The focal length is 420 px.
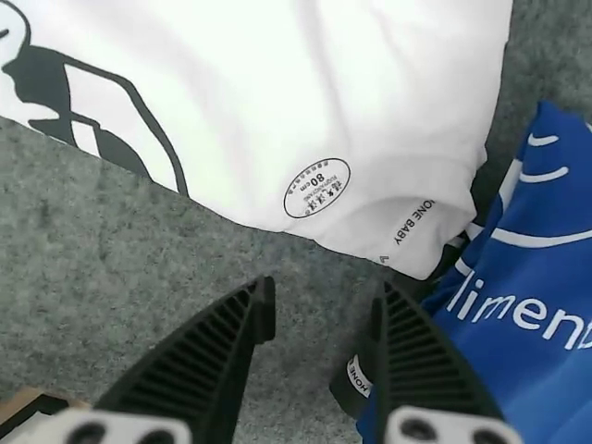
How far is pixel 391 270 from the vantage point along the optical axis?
21.5 cm

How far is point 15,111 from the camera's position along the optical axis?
0.572 ft

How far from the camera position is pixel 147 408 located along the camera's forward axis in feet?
0.263

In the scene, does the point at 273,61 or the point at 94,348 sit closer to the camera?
the point at 273,61

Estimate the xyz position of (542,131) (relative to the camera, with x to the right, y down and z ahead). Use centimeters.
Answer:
(8.8, -3.4, 15.5)

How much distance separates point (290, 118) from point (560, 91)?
128mm

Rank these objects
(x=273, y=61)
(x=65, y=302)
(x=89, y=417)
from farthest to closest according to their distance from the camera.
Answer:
(x=65, y=302)
(x=273, y=61)
(x=89, y=417)

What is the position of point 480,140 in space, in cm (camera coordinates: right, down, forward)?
(7.8, -3.6, 18.5)

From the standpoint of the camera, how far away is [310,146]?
0.606 feet

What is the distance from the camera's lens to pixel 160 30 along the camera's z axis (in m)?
0.170

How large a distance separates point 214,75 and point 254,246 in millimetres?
80

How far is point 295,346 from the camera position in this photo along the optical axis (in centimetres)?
22.2

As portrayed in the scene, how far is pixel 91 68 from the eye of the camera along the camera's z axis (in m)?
0.171

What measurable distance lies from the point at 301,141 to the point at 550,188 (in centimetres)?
9.9

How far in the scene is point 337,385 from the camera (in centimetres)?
22.5

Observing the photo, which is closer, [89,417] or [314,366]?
[89,417]

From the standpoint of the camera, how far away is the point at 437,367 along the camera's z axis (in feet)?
0.299

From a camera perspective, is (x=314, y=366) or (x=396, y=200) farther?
(x=314, y=366)

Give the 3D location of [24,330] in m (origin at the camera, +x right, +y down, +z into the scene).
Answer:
(-0.138, 0.053, 0.205)

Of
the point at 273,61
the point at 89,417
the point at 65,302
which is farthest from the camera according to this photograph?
the point at 65,302

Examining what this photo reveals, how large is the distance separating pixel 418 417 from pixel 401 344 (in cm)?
2.4

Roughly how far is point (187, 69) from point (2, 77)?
7.5cm

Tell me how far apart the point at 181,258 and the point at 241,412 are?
9.5 cm
